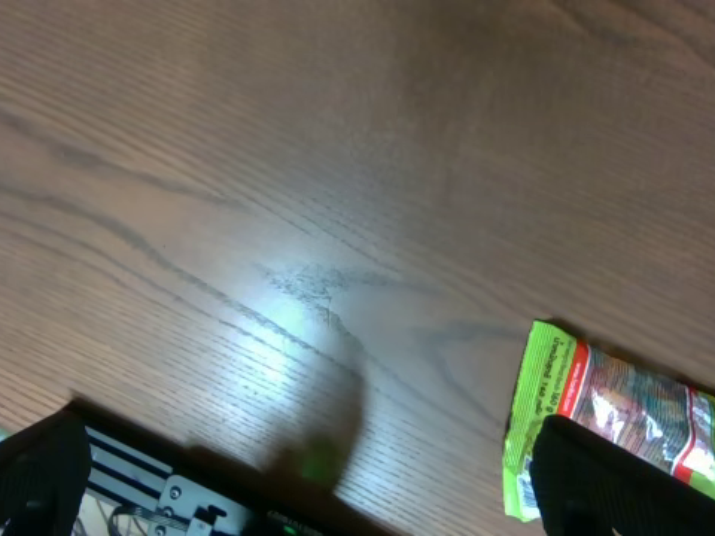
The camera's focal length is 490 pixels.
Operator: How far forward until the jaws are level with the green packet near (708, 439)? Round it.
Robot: 14 centimeters.
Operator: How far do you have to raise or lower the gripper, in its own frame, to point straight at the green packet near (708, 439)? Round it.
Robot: Down: 15 centimeters.
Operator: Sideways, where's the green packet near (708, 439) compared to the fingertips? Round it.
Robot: Right: 24 centimeters.
